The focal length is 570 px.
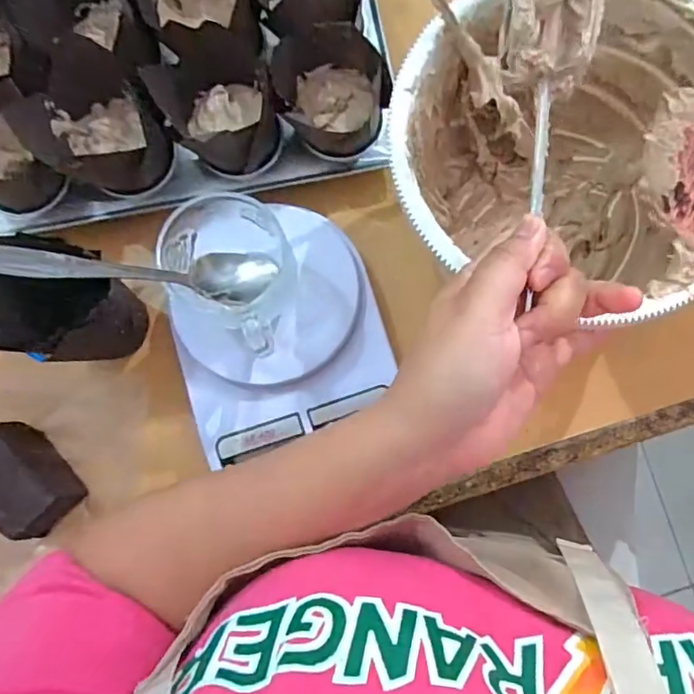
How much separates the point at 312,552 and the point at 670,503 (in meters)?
1.000

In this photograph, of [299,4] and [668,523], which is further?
[668,523]

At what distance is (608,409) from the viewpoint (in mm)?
377

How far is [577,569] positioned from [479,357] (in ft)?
0.447

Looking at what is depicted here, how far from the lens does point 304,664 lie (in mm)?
206

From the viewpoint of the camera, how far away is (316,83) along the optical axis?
0.416 m

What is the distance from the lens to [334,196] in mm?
450

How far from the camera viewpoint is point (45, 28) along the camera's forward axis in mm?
428

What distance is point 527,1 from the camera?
0.240m

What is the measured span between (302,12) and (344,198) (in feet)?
0.418

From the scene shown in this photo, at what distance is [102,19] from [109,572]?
38.4cm

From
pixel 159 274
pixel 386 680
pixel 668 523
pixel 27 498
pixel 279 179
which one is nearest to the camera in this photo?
pixel 386 680

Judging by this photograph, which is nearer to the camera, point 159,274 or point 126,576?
point 126,576

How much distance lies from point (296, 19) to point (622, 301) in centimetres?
32.7

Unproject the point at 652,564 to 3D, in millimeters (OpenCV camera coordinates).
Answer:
(594, 422, 997)

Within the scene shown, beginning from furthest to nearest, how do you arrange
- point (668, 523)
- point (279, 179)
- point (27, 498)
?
point (668, 523)
point (279, 179)
point (27, 498)

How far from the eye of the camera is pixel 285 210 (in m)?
0.401

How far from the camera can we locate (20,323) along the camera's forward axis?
0.364 m

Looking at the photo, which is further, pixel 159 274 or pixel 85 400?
pixel 85 400

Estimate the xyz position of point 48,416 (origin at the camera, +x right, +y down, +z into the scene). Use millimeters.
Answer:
(-205, 52, 439)

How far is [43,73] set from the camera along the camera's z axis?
0.414 meters

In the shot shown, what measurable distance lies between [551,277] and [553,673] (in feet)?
0.543

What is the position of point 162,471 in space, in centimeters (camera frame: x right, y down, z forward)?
(-11.9, 8.5, 40.1)
